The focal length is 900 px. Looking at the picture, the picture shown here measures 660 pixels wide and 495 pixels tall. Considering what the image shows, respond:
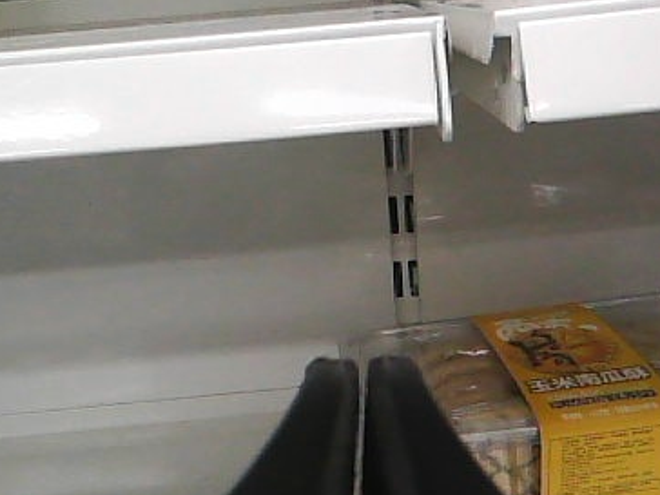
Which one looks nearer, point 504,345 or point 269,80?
point 269,80

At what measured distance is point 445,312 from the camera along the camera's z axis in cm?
67.8

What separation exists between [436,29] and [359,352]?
1.134 feet

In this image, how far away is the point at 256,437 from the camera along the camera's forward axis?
65.5cm

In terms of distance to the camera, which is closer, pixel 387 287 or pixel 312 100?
pixel 312 100

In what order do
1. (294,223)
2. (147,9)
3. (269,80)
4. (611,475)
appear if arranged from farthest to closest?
(294,223), (147,9), (611,475), (269,80)

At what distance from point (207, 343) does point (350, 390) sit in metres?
0.590

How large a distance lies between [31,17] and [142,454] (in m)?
0.309

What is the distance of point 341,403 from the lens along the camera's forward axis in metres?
0.102

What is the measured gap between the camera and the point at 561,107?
0.802 feet

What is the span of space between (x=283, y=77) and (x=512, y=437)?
26.2 cm

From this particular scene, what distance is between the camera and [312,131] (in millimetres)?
280

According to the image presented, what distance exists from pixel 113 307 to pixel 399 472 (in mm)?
610

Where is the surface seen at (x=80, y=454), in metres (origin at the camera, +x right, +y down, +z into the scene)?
(-0.177, 0.147, 0.661)

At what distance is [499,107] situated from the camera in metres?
0.281

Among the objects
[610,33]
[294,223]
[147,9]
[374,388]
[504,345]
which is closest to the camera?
[374,388]

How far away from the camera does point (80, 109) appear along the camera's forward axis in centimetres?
26.9

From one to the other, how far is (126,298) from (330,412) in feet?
1.944

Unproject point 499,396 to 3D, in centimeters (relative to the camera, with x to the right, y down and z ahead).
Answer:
(9.2, 8.1, 48.8)

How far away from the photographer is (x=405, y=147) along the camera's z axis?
63.5cm

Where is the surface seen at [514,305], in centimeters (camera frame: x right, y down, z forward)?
(14.0, 4.4, 67.6)

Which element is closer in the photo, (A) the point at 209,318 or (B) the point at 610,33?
(B) the point at 610,33

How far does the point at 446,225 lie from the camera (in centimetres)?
65.5
